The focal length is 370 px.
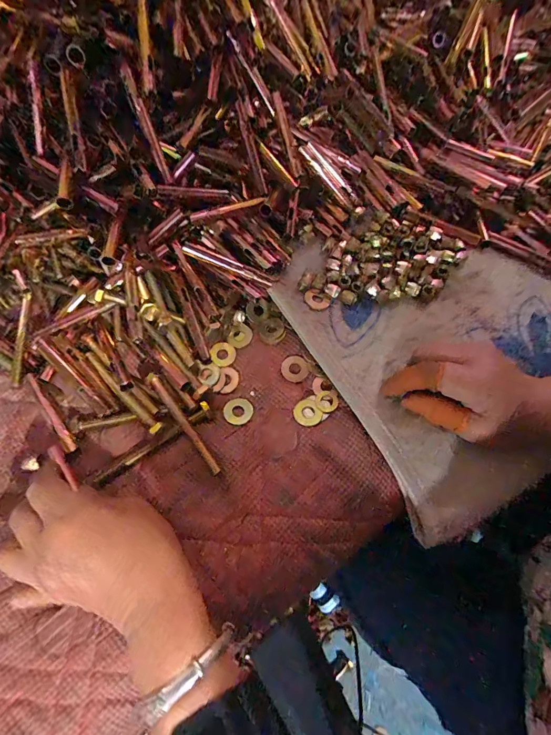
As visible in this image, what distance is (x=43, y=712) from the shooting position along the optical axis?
0.236 m

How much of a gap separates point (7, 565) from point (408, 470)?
0.934ft

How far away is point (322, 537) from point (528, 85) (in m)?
0.551

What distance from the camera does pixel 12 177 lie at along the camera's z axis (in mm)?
311

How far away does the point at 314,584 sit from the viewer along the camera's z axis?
275 millimetres

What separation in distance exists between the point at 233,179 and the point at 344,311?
0.167 m

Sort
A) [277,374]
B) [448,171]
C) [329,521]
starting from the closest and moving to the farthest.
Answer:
[329,521] < [277,374] < [448,171]

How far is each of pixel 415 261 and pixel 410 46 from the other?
23.8cm

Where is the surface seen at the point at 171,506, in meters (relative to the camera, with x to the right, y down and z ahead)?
(-0.080, 0.107, 0.285)

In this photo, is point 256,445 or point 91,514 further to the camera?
point 256,445

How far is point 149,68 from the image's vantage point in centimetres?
29.7

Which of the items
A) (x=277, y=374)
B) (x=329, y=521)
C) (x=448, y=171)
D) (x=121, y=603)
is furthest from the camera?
(x=448, y=171)

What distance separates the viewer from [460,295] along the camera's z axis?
348 mm

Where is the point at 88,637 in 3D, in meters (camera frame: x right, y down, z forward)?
(-0.127, 0.183, 0.250)

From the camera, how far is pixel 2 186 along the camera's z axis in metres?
0.311

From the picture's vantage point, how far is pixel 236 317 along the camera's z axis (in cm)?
35.4

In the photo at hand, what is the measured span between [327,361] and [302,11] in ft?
1.167

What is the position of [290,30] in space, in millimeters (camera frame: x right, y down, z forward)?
(15, -327, 359)

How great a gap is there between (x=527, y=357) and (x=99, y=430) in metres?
0.378

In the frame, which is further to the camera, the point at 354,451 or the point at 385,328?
the point at 385,328

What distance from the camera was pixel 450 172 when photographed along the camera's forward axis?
0.385 meters

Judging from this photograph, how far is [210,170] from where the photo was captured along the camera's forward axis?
350 millimetres

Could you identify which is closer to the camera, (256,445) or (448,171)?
(256,445)
